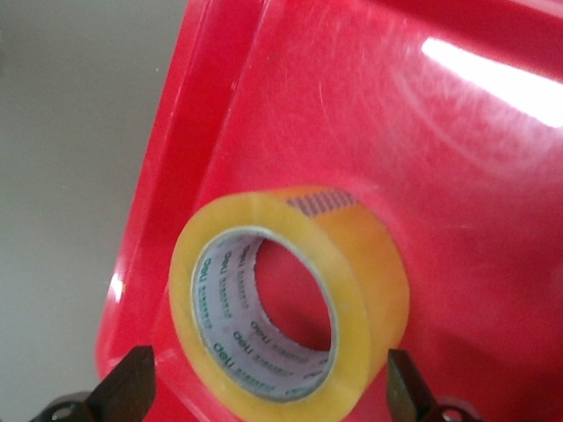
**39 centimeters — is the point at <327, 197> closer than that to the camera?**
yep

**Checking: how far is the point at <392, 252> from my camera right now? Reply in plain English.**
From the lens, the point at <392, 252> is about 18.1 centimeters away.

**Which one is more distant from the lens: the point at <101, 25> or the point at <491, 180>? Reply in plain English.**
Measured from the camera, the farther of the point at <101, 25> and the point at <491, 180> is the point at <101, 25>.

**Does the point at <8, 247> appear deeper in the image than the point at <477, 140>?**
yep

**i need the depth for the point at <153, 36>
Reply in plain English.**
The point at <153, 36> lies at roughly 25.9 centimeters from the camera.

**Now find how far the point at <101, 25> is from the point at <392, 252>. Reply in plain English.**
A string stretched from the point at <392, 252> to the point at <101, 25> would measure 25.8 centimeters.

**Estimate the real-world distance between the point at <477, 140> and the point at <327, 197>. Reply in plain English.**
The point at <477, 140> and the point at <327, 197> sit about 6.8 centimeters from each other.

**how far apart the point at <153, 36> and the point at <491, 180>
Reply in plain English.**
The 3D distance between the point at <153, 36> and the point at <491, 180> comes to 22.1 centimeters.

